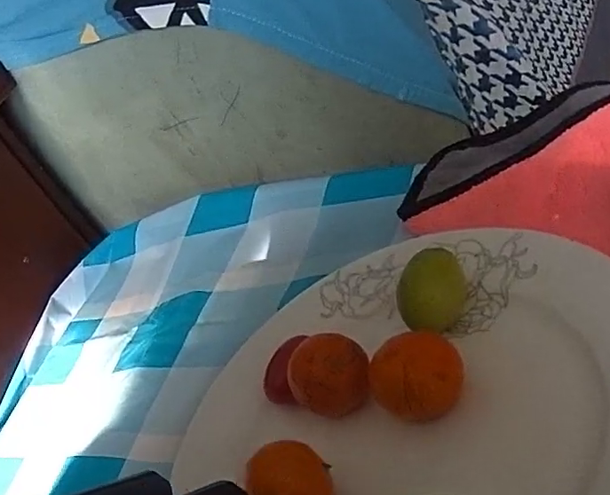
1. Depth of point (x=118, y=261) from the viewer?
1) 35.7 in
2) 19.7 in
2
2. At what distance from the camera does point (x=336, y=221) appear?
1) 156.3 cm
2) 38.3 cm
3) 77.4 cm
2
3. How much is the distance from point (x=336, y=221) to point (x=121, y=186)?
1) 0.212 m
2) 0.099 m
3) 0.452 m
1
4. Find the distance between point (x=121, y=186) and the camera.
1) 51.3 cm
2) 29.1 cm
1
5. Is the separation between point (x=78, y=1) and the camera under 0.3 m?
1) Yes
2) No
2
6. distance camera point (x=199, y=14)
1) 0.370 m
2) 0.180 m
1
